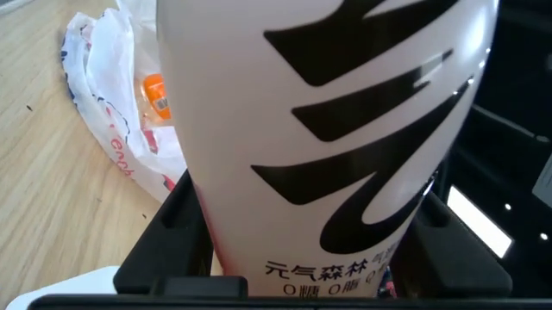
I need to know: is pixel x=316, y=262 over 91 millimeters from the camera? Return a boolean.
false

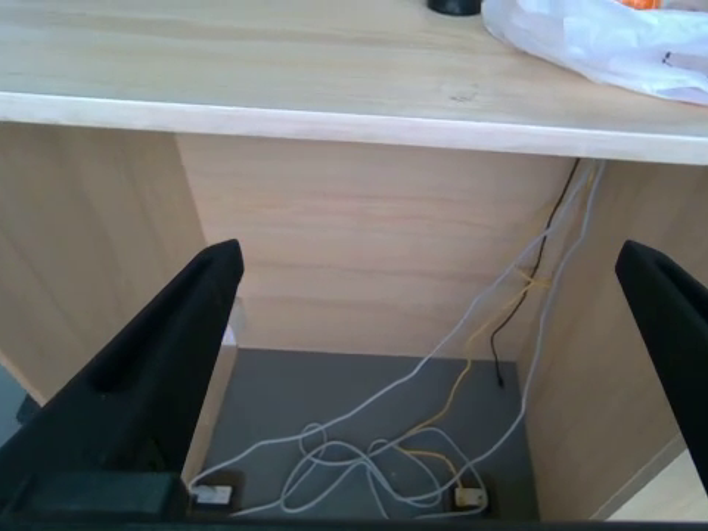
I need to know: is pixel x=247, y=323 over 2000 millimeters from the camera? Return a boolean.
false

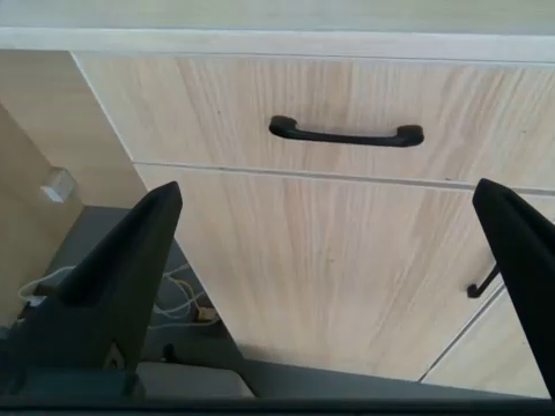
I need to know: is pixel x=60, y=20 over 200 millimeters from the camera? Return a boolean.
true

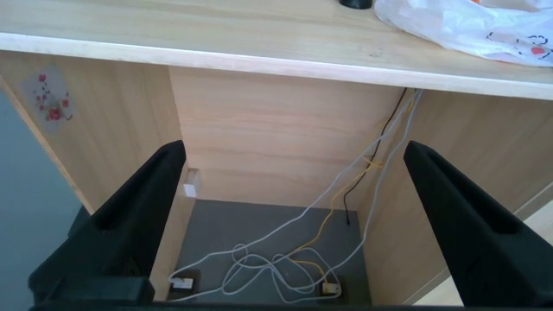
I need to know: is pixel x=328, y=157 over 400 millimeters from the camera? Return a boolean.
true

